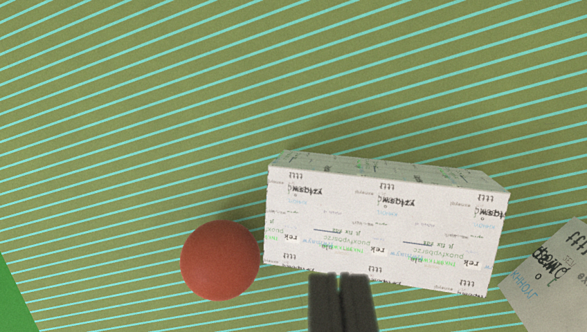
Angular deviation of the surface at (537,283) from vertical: 0°
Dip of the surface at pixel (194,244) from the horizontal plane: 51°
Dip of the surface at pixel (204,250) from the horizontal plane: 38°
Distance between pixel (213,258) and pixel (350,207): 0.109 m
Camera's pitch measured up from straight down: 17°
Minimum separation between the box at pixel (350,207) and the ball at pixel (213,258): 0.012 m
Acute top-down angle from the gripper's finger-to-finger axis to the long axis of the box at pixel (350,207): 4°
